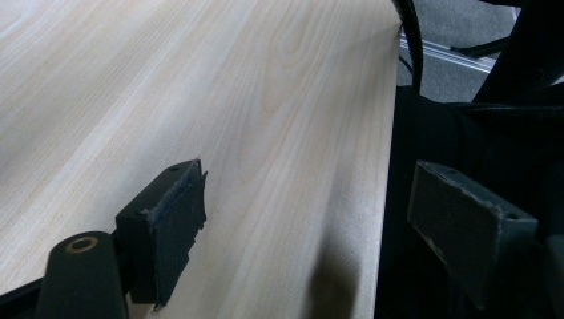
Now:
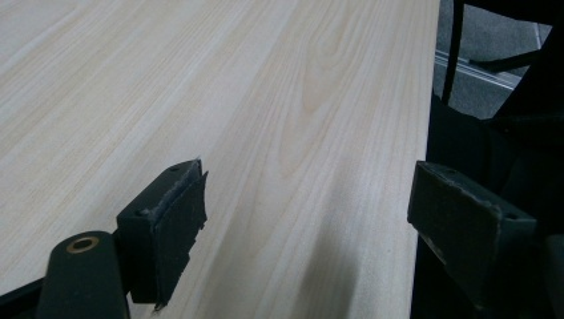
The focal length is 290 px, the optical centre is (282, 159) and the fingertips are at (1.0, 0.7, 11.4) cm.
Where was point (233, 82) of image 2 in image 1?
[190, 87]
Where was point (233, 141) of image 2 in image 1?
[190, 149]
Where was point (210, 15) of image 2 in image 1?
[167, 17]
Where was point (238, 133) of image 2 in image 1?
[195, 140]
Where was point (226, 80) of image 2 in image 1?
[183, 85]
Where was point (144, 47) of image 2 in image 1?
[96, 54]
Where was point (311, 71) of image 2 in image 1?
[272, 70]
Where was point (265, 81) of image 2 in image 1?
[223, 84]
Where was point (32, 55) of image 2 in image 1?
out of view
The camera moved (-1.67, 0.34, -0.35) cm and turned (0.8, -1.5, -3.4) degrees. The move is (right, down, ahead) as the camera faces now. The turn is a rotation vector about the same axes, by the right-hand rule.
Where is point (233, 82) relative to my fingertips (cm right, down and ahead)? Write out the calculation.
In image 1: (190, 87)
Lens distortion: small
With the camera's turn undone = (190, 87) rotated by (-0.8, 1.5, 3.4) degrees = (203, 87)
Parallax in x = 203 - 233 = -30 px
Pixels from centre = 203 - 282 = -79 px
Depth = (focal length * move right - pixels from centre * move ahead) / parallax = (290 * (-1.67) - (-79) * (-0.35)) / (-30) = (-484.3 - 27.65) / (-30) = -511.95 / (-30) = 17.1 cm
Right of the camera = (x - centre x) * depth / focal length = (233 - 282) * 17.1 / 290 = -2.9 cm
Down from the camera = (y - centre y) * depth / focal length = (82 - 159) * 17.1 / 290 = -4.5 cm
From the fingertips = (right, down, depth) - fingertips = (-2.9, -4.5, 17.1) - (1.0, 0.7, 11.4) = (-3.9, -5.2, 5.7) cm
Between the fingers? no
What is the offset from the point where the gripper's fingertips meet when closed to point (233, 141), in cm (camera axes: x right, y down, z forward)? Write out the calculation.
In image 1: (190, 149)
Lens distortion: small
With the camera's turn undone = (190, 149) rotated by (-0.8, 1.5, 3.4) degrees = (199, 148)
Parallax in x = 199 - 233 = -34 px
Pixels from centre = 199 - 282 = -83 px
Depth = (focal length * move right - pixels from centre * move ahead) / parallax = (290 * (-1.67) - (-83) * (-0.35)) / (-34) = (-484.3 - 29.05) / (-34) = -513.35 / (-34) = 15.1 cm
Right of the camera = (x - centre x) * depth / focal length = (233 - 282) * 15.1 / 290 = -2.6 cm
Down from the camera = (y - centre y) * depth / focal length = (141 - 159) * 15.1 / 290 = -0.9 cm
From the fingertips = (right, down, depth) - fingertips = (-2.6, -0.9, 15.1) - (1.0, 0.7, 11.4) = (-3.6, -1.6, 3.7) cm
Between the fingers? no
